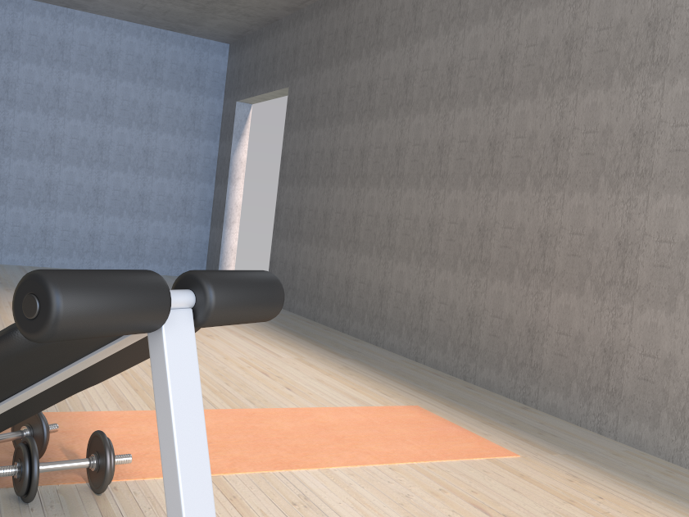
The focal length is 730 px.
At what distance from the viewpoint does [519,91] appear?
406 centimetres

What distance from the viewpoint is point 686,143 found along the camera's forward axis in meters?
3.13

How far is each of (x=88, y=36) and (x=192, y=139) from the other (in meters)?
1.56

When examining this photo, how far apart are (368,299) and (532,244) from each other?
1683 millimetres

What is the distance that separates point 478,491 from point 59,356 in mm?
1806

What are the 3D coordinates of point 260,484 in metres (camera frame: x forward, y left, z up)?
(2.25, 0.26, -0.70)

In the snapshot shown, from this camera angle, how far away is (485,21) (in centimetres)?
437

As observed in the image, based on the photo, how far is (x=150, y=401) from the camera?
3.04 metres

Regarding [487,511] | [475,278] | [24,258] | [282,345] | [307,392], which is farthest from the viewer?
[24,258]

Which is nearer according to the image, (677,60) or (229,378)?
(677,60)

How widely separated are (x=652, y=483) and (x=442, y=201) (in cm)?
226

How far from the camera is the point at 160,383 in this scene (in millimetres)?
942

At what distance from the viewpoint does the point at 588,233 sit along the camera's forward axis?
140 inches

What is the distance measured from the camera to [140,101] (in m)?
8.05

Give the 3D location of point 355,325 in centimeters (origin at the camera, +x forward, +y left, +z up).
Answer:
(542, -8, -50)

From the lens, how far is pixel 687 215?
10.2 ft

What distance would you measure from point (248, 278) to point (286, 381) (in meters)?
2.71

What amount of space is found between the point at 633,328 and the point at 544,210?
0.81m

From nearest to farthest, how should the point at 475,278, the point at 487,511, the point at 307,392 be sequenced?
1. the point at 487,511
2. the point at 307,392
3. the point at 475,278

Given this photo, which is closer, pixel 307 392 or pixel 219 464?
pixel 219 464

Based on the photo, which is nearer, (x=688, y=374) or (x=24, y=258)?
(x=688, y=374)

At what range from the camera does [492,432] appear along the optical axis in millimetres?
3214

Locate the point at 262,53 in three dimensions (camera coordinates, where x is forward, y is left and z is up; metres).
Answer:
(7.52, 0.85, 2.13)
